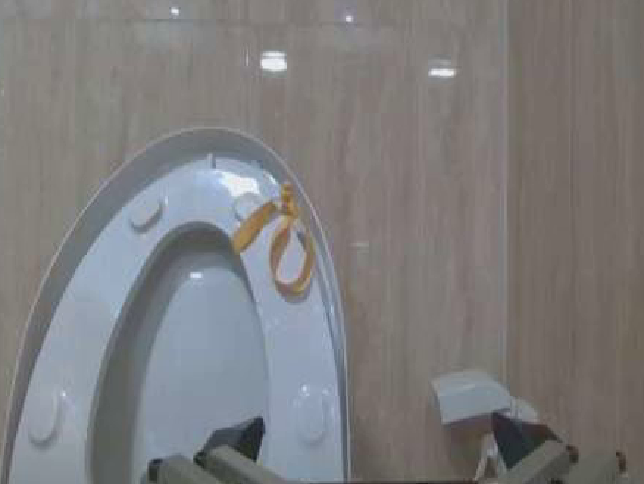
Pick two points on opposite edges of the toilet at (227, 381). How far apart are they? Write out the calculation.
Physical span ≈ 38.3 cm
Edge pixels: (15, 378), (346, 384)
Span in the image = √((346 − 15)² + (384 − 378)²) = 331 px
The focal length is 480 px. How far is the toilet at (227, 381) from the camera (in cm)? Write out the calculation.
Depth = focal length × physical span ÷ span in the image = 480 × 38.3 ÷ 331 = 55.5 cm
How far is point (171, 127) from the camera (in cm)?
86.3
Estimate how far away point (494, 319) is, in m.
0.840
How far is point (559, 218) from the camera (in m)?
0.650
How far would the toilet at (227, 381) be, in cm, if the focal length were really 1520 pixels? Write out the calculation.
Depth = focal length × physical span ÷ span in the image = 1520 × 38.3 ÷ 331 = 175.9 cm
